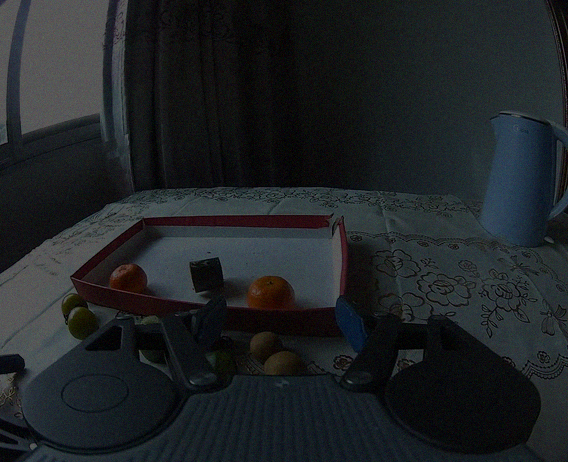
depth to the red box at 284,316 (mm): 206
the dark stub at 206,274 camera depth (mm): 271
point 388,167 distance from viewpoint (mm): 1061
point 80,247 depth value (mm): 394
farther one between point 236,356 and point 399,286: point 399,286
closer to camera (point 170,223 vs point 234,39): point 170,223
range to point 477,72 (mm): 641
